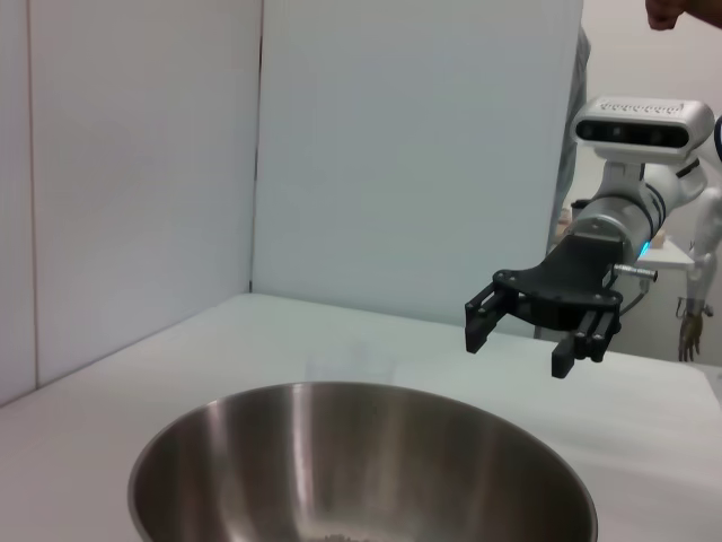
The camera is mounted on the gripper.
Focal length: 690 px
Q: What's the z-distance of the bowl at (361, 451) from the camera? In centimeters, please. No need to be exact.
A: 43 cm.
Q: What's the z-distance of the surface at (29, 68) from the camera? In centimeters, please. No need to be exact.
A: 56 cm.
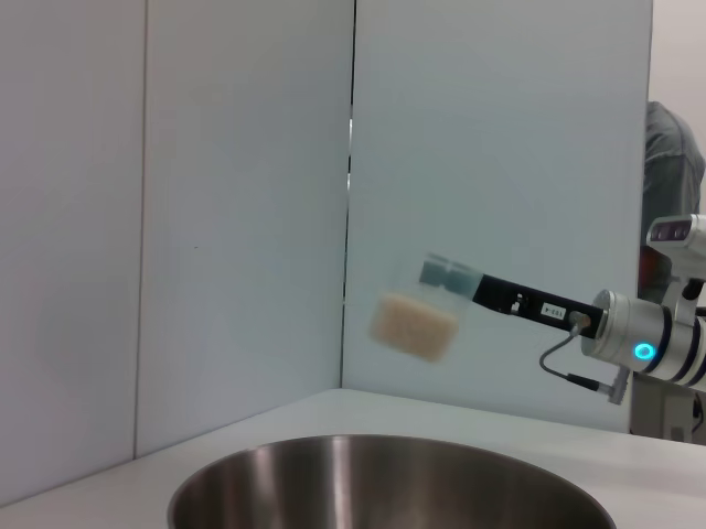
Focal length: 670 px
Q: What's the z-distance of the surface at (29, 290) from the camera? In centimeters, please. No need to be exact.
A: 55 cm.
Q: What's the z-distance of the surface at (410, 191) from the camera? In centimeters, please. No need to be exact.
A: 97 cm.
